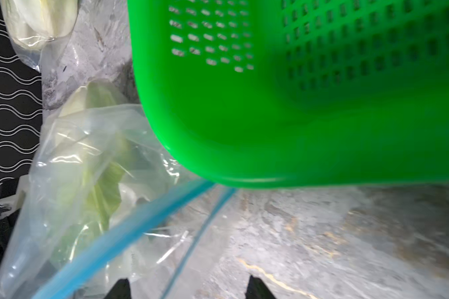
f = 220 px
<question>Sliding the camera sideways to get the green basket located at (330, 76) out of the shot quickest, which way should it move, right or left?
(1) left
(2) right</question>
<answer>(1) left</answer>
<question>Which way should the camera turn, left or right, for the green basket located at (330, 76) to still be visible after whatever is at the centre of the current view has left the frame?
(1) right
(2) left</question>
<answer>(1) right</answer>
